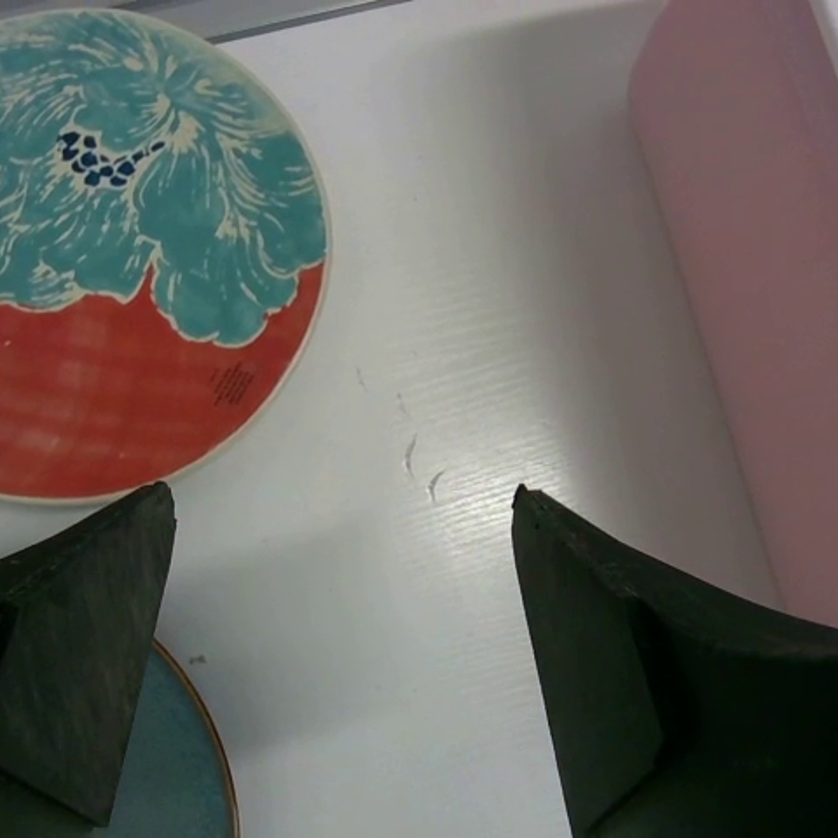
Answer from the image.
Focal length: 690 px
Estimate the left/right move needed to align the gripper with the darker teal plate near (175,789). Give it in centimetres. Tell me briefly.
Best guess: 6.9 cm to the left.
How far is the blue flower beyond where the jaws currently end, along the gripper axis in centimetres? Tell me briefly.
Approx. 20.7 cm.
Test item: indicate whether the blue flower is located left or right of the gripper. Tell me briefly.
Pretty sure it's left.
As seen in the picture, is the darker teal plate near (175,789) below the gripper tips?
Yes.
